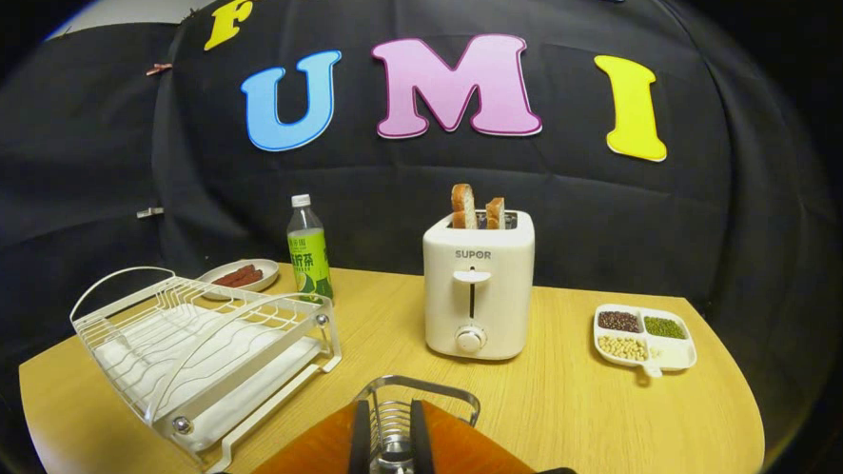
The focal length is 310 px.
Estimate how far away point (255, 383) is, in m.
0.309
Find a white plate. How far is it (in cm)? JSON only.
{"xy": [264, 265], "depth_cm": 71.7}
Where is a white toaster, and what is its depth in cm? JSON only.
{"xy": [476, 260], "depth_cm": 30.0}
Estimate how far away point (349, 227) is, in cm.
72.5
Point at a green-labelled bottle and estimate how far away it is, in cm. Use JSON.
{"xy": [306, 236], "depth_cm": 45.9}
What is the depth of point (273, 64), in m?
0.598
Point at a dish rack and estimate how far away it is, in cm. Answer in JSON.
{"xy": [205, 360], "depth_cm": 35.1}
